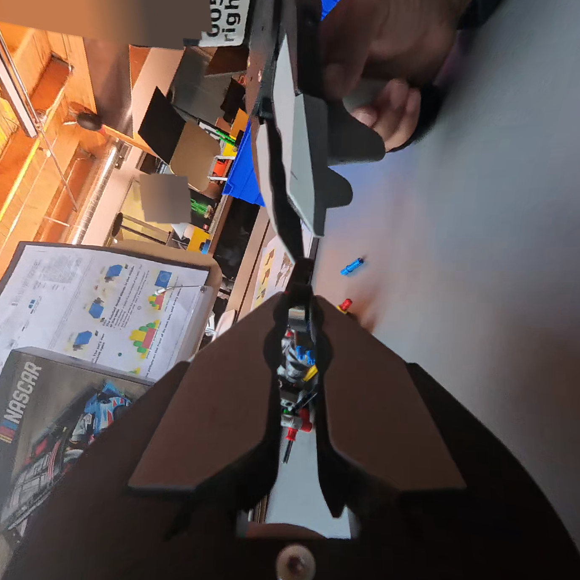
**Do you think pixel <225, 379> or pixel <529, 26> is closer to the camera?**
pixel <225, 379>

**Please determine whether pixel <193, 286> is closer to the camera than pixel <8, 131>.**
yes

**For this image, determine the depth of pixel <393, 483>.**
2.4 inches

**Which is nearer to us in this shot, pixel <566, 325> or pixel <166, 406>?**
pixel <166, 406>

